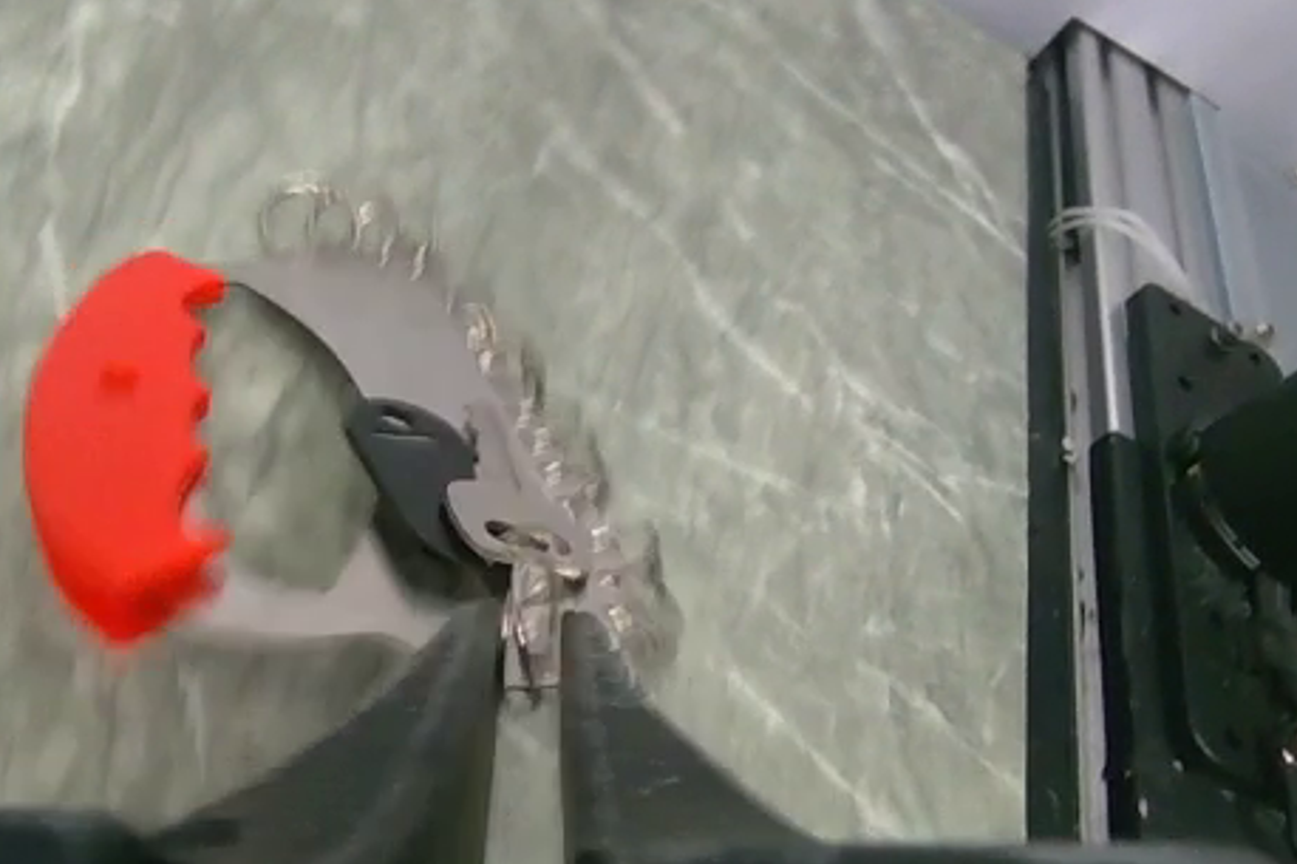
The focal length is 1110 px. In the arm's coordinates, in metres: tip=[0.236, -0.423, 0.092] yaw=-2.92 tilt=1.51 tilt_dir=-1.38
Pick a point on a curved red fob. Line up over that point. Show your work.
Curved red fob: pixel (111, 454)
Spot straight below the gripper: (381, 814)
Offset right in the picture ≈ -0.060 m
Offset up in the picture ≈ 0.036 m
Picture right, in the arm's axes = (cos(yaw), sin(yaw)) = (cos(-2.92), sin(-2.92)) = (-0.976, -0.220)
Picture up, in the arm's axes = (-sin(yaw), cos(yaw)) = (0.220, -0.976)
Move = offset right * picture right + offset up * picture up = -0.060 * (-0.976, -0.220) + 0.036 * (0.220, -0.976) = (0.066, -0.022) m
New position = tip + move = (0.236, -0.423) + (0.066, -0.022) = (0.302, -0.445) m
Distance to move = sqrt(0.066^2 + (-0.022)^2) = 0.070 m
Lined up to begin with (within 0.02 m)? 0.070 >= 0.02, so no
